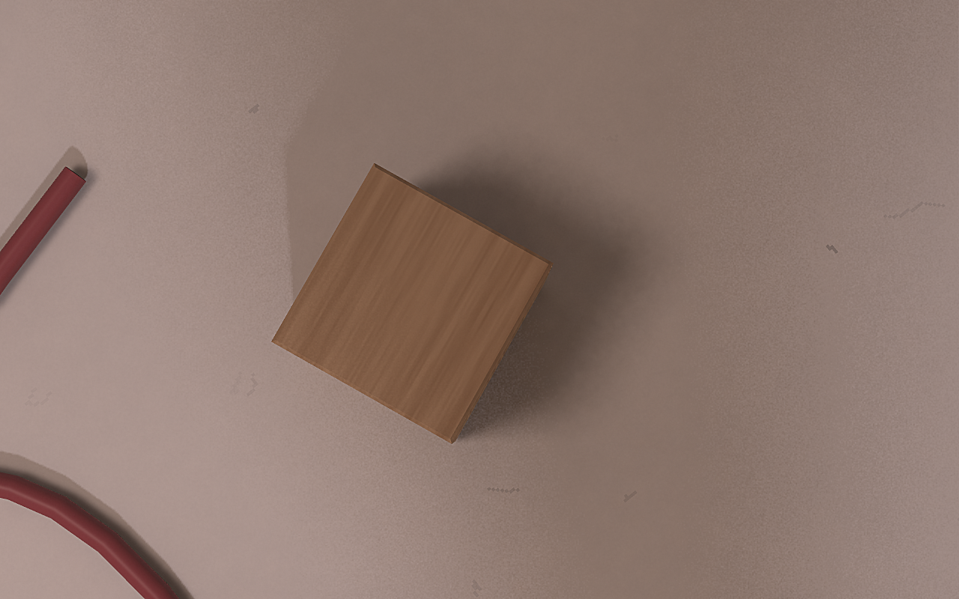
Query: How far off is the cube at pixel (413,303) from whoever took this picture?
Result: ~0.264 metres.
Query: If I drew a straight line from the cube at pixel (413,303) to the point at (37,503), how long would it be?
Result: ~0.091 metres.
Query: How far does the camera sit from the point at (54,529)?
Result: ~0.298 metres.
Query: I'm trying to figure out if the point at (41,105) or the point at (506,313) is closer to the camera. Which?
Result: The point at (506,313).
